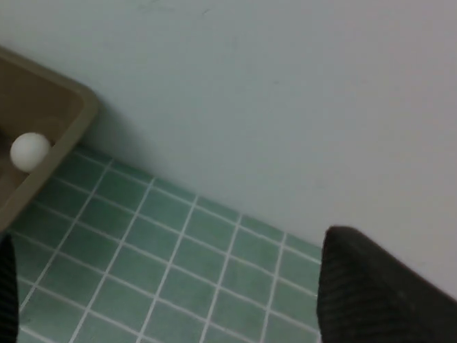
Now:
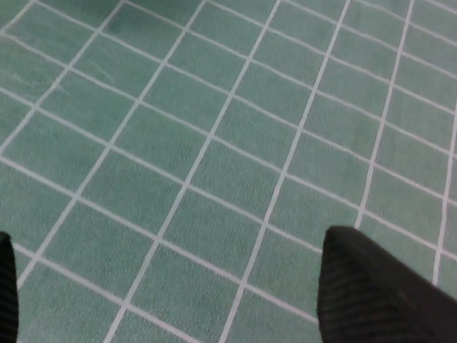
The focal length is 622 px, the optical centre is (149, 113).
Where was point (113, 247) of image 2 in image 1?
out of view
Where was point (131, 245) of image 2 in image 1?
out of view
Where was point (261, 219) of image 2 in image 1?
out of view
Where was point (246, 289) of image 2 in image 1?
out of view
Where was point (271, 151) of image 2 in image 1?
out of view
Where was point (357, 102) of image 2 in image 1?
out of view
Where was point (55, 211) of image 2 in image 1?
out of view
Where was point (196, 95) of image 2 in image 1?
out of view
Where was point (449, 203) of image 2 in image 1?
out of view
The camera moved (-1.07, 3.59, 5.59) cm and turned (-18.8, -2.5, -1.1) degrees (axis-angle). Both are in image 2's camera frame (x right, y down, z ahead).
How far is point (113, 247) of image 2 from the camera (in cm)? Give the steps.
Match in image 1: out of view, so can't triangulate
Estimated depth ≈ 28.6 cm
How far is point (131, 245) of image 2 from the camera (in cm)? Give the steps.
Match in image 1: out of view, so can't triangulate
Estimated depth ≈ 28.8 cm
